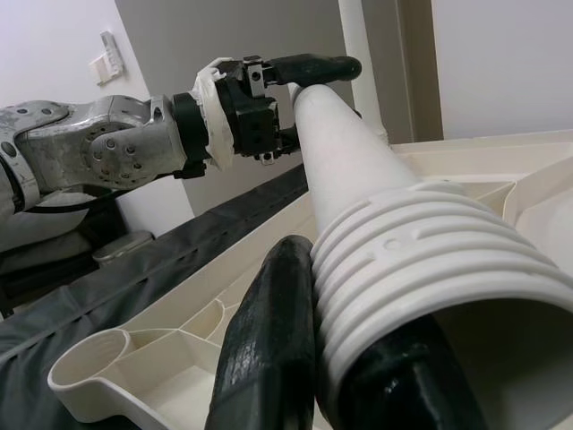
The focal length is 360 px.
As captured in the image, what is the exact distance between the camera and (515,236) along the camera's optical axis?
0.062 metres

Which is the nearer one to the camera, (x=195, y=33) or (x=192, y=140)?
(x=192, y=140)

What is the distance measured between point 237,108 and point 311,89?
0.047 m

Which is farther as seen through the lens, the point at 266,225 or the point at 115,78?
the point at 115,78

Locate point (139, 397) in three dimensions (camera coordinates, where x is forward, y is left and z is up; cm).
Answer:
(21.1, 8.7, -10.9)

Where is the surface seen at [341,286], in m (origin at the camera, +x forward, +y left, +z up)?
(0.063, -0.010, -0.013)

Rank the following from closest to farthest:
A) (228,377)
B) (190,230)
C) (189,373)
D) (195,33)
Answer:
(228,377) < (189,373) < (190,230) < (195,33)

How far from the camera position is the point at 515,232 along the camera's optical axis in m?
0.063

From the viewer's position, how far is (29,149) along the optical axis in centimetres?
21.2

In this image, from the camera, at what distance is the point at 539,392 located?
0.214ft

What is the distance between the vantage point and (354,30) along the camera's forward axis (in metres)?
0.472

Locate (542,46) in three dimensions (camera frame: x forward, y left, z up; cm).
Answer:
(39.9, -28.3, 18.3)

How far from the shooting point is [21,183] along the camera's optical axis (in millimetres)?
211

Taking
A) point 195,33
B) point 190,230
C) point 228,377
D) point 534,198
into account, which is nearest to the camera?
point 228,377

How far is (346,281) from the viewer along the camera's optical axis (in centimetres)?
6.3

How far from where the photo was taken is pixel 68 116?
0.736ft

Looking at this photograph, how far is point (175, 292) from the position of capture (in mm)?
278

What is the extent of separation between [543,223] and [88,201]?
328 millimetres

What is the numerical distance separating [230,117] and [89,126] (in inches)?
3.25

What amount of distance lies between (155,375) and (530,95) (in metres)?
0.478

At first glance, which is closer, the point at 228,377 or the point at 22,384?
the point at 228,377

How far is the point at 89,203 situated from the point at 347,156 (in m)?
0.207

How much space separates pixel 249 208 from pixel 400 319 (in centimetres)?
53.9
